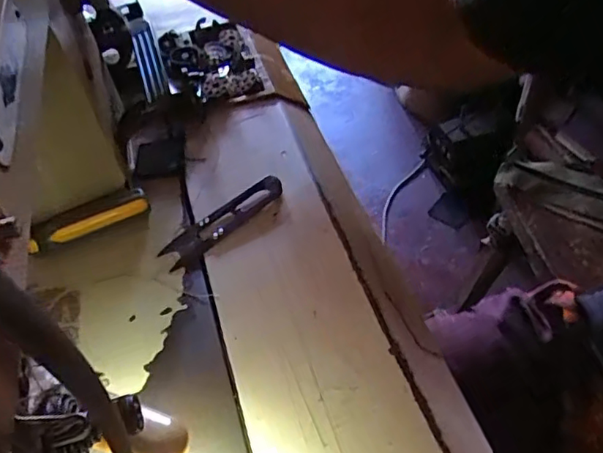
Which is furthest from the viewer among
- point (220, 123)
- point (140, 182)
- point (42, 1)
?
point (220, 123)

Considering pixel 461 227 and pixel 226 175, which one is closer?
pixel 226 175

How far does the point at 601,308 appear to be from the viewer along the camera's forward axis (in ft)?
1.636

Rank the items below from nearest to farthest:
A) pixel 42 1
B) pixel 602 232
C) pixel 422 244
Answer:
pixel 42 1 → pixel 602 232 → pixel 422 244

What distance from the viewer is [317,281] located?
1.174 feet

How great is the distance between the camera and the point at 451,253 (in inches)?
53.25

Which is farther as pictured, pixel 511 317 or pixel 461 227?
pixel 461 227

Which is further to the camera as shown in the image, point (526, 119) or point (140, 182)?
point (526, 119)

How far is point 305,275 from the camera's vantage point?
0.364 metres

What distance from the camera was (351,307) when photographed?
0.345 metres

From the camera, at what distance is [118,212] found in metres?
0.393

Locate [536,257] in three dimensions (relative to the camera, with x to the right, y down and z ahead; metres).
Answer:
(0.330, 0.044, 0.789)

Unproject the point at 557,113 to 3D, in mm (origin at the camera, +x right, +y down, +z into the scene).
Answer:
(479, -212, 1050)

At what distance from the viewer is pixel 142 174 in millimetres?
441

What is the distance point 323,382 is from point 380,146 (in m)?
1.511

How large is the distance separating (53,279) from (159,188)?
0.102m

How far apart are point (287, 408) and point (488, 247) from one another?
28.28 inches

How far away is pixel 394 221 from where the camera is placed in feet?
4.667

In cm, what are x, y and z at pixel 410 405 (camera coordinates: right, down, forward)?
(5.8, 9.5, 29.8)

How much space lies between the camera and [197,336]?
34.0 centimetres

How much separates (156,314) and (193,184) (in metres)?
0.114

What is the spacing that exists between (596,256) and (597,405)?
0.338 metres

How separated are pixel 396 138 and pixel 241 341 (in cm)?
150.6
